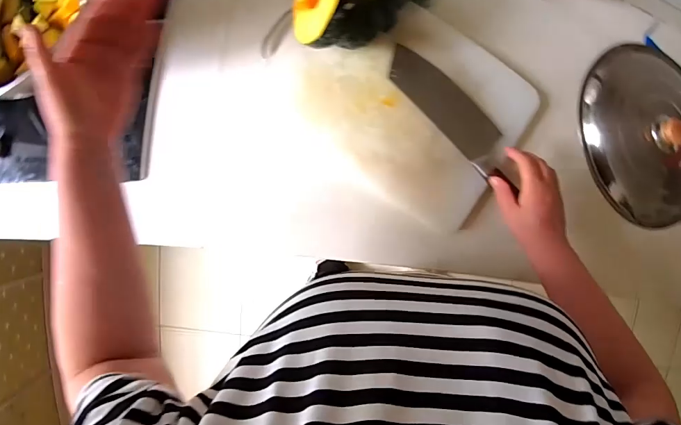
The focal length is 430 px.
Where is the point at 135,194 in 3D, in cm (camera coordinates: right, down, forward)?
(-30.7, -4.0, 59.5)

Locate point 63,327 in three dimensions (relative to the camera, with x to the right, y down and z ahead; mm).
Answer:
(-243, 86, 305)

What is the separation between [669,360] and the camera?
51.96 inches

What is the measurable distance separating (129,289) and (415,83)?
0.439m

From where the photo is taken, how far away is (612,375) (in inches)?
11.92

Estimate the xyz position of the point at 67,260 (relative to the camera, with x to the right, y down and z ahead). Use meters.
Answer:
(-0.233, 0.028, 0.309)

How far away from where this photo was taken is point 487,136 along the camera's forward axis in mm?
559

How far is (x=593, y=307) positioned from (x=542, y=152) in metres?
0.356

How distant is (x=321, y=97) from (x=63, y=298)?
40.5cm

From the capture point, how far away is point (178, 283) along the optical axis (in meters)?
1.294

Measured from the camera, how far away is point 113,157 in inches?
12.92

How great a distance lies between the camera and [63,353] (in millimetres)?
304

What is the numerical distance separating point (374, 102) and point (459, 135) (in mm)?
122

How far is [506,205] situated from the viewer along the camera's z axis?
49.5 centimetres

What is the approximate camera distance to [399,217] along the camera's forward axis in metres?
0.582

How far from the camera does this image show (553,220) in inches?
18.12
